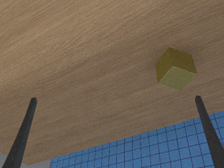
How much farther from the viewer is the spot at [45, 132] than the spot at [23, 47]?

Just about 10.8in.

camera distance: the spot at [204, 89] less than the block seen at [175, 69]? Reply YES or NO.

NO

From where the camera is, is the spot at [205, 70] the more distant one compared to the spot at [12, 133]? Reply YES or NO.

NO

